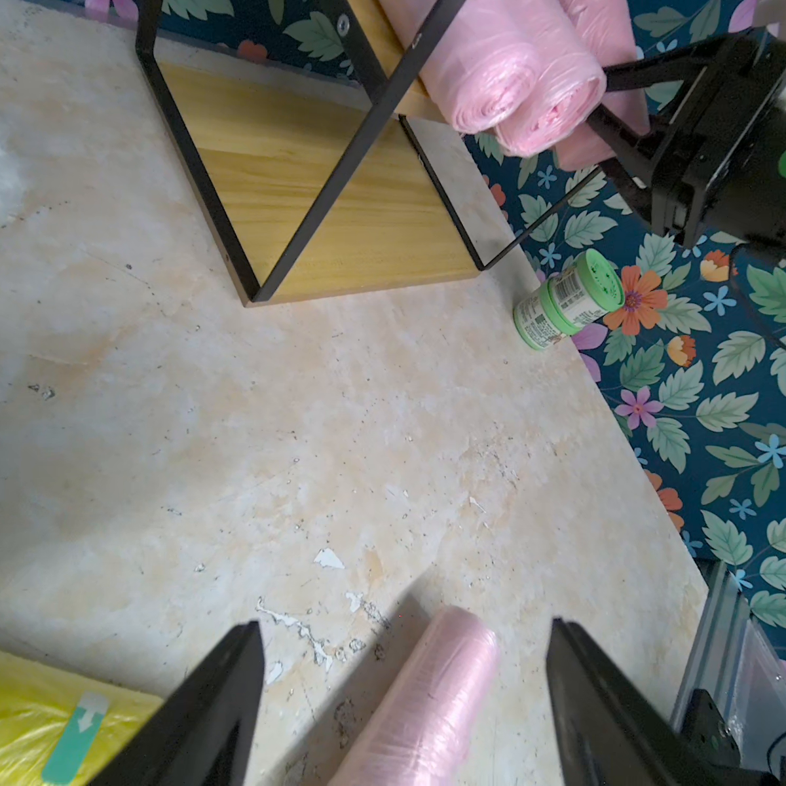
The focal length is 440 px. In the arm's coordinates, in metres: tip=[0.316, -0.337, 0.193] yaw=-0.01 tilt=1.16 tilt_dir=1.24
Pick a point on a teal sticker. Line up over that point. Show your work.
Teal sticker: pixel (65, 760)
Where the gripper would land: (201, 679)
Gap right in the image ≈ -0.049 m
Gap up in the image ≈ -0.024 m
Image right, in the arm's axes = (cos(yaw), sin(yaw)) = (cos(-0.01), sin(-0.01)) = (1.000, -0.010)
Image up, in the arm's axes = (-sin(yaw), cos(yaw)) = (0.010, 1.000)
Move = gap right × image right + gap up × image up = -0.049 × (1.000, -0.010) + (-0.024) × (0.010, 1.000) = (-0.049, -0.024) m
Goal = tip + move = (0.316, -0.337) + (-0.049, -0.024) = (0.267, -0.361) m
Distance to move = √((-0.049)² + (-0.024)²) = 0.055 m
Lined up before moving (within 0.02 m)? 0.055 ≥ 0.02, so no
